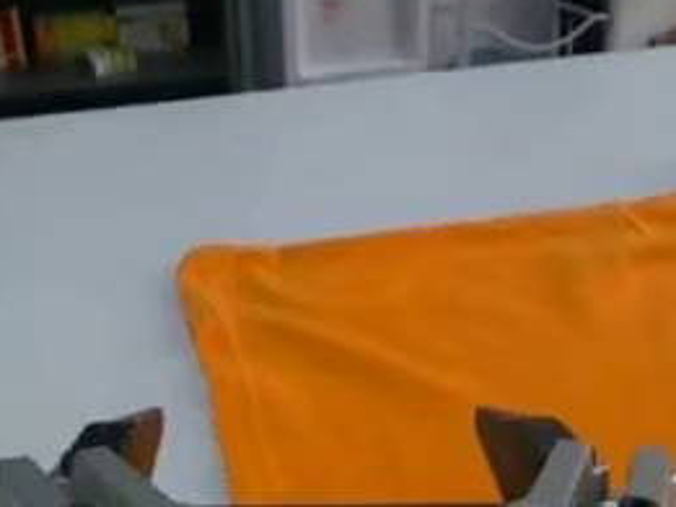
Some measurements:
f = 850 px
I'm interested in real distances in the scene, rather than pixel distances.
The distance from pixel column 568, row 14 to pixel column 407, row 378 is 1.88 m.
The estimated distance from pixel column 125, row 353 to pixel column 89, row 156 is 0.22 m.
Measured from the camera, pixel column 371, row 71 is 1.69 m away.
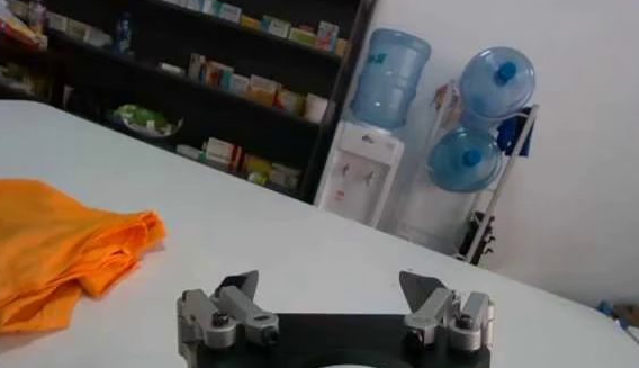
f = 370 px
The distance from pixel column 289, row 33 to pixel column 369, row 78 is 0.48 m.
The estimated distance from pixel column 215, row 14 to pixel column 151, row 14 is 0.49 m.
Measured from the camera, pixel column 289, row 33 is 1.77 m away.
